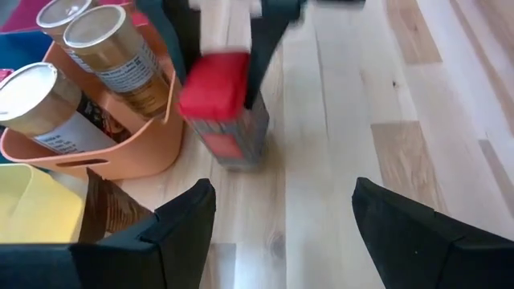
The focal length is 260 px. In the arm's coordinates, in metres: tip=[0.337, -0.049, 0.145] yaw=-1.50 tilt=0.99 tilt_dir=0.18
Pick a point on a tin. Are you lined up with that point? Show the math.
Tin: at (233, 120)
Spot straight below the gripper: (298, 263)
Offset right in the image ≈ -0.034 m
Offset up in the image ≈ 0.072 m
Image right, in the arm's axes = (cos(yaw), sin(yaw)) = (cos(-1.50), sin(-1.50)) = (0.071, -0.997)
Image up, in the arm's axes = (-sin(yaw), cos(yaw)) = (0.997, 0.071)
Move = offset right × image right + offset up × image up = -0.034 × (0.071, -0.997) + 0.072 × (0.997, 0.071) = (0.069, 0.039) m
Goal = tip + move = (0.337, -0.049) + (0.069, 0.039) = (0.406, -0.010) m
Distance to move = √(0.069² + 0.039²) = 0.079 m
Lined up (within 0.02 m)? 0.079 ≥ 0.02, so no
